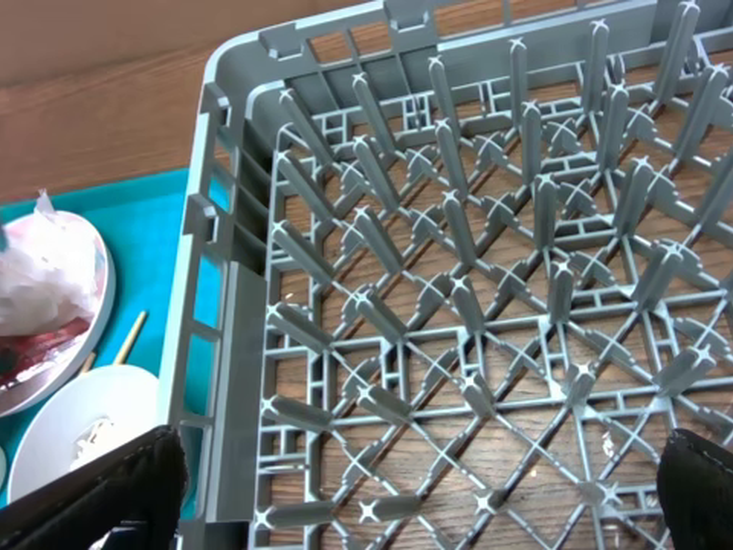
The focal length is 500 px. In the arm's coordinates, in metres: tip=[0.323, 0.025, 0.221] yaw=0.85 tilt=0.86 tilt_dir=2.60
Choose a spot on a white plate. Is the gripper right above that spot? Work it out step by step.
White plate: at (110, 394)
Spot straight below the gripper: (495, 477)
Offset right in the image ≈ -0.265 m
Offset up in the image ≈ 0.052 m
Image right, in the arm's axes = (cos(yaw), sin(yaw)) = (cos(0.85), sin(0.85)) = (0.660, 0.751)
Image up, in the arm's axes = (-sin(yaw), cos(yaw)) = (-0.751, 0.660)
Move = offset right × image right + offset up × image up = -0.265 × (0.660, 0.751) + 0.052 × (-0.751, 0.660) = (-0.214, -0.165) m
Target = tip + move = (0.323, 0.025) + (-0.214, -0.165) = (0.109, -0.140) m
Length of the move = √((-0.214)² + (-0.165)²) = 0.270 m
Lined up (within 0.02 m)? 0.270 ≥ 0.02, so no
